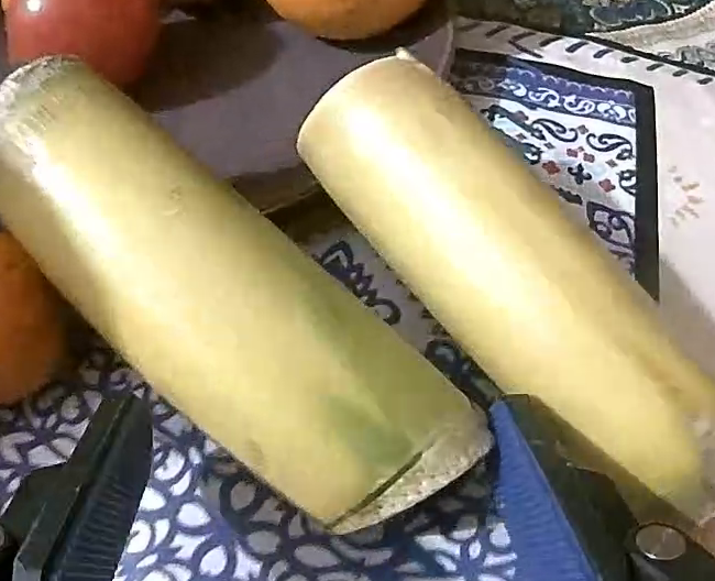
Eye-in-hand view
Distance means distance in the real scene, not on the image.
The straight-line distance between the point at (185, 130) and the point at (636, 472) is 151 millimetres.
The straight-line distance between the point at (182, 561) and the point at (6, 473) is 44 millimetres.
The straight-line distance between the point at (673, 409) and the point at (655, 99) is 133 millimetres.
The point at (182, 561) sits 119 millimetres from the camera.
